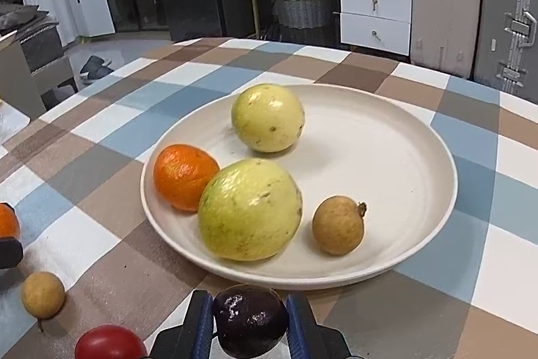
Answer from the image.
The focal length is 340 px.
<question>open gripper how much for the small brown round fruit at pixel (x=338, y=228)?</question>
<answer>Best guess: 0.031 meters.</answer>
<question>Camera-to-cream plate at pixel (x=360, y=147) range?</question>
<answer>0.285 meters or so.</answer>
